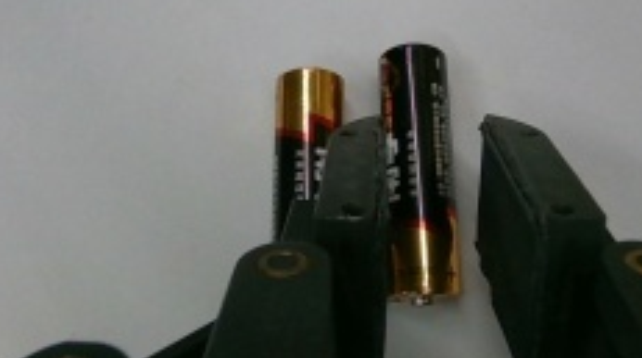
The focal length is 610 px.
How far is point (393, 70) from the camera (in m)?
0.107
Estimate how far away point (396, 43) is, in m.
0.134
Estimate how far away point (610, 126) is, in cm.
12.2
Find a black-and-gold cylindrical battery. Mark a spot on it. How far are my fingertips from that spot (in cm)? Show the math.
Where the fingertips would meet: pixel (430, 165), depth ≈ 11.2 cm
Black-and-gold cylindrical battery: pixel (415, 81), depth ≈ 9.8 cm
Forward = object depth − fingertip depth = 9.8 − 11.2 = -1.4 cm
Right of the fingertips ≈ -0.3 cm
Down from the fingertips ≈ -1.4 cm
Total distance = √(forward² + right² + down²) = √((-1.4)² + (-0.3)² + (-1.4)²) = 2.0 cm
